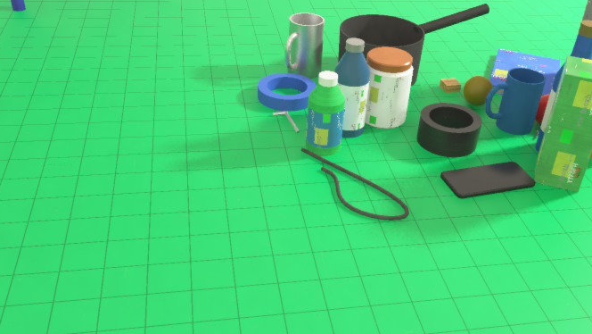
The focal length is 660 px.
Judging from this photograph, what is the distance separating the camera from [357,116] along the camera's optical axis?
3.696 feet

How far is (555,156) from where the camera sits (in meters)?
1.02

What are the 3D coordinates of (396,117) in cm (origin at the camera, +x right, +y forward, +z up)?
(17.7, 116.3, 8.7)

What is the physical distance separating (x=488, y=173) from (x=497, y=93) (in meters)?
0.32

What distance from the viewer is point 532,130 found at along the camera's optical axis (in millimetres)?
1196

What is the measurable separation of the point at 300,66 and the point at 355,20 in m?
0.16

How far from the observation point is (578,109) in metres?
0.97

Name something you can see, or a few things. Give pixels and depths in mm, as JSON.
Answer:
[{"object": "block", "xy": [449, 85], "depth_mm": 1303}]

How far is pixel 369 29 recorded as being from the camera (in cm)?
140.0

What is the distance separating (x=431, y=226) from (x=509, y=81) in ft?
1.17

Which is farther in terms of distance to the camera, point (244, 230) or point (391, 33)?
point (391, 33)

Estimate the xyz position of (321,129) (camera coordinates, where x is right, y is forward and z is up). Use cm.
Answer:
(4.1, 106.8, 6.1)

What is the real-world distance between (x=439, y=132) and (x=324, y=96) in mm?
205

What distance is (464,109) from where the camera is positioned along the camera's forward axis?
3.777 ft

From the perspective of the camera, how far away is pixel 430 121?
1108 millimetres

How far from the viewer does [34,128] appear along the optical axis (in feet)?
3.71
